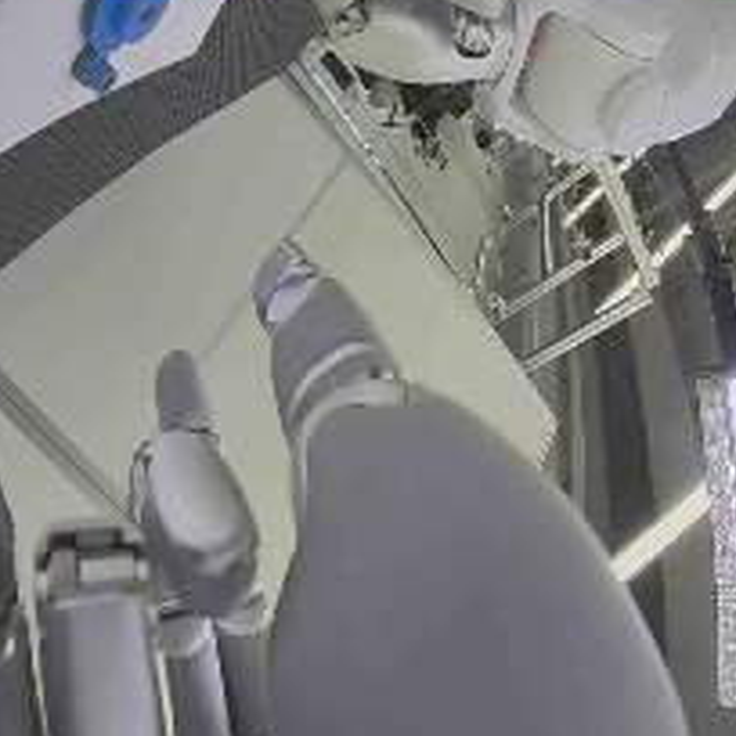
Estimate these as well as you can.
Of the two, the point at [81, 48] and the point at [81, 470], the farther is the point at [81, 470].
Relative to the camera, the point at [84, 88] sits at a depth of 27.4cm.
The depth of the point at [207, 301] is 119.9cm.
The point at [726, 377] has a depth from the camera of 61.5cm.
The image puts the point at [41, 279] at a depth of 89.3cm.
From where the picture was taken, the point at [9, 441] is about 80.5cm away.
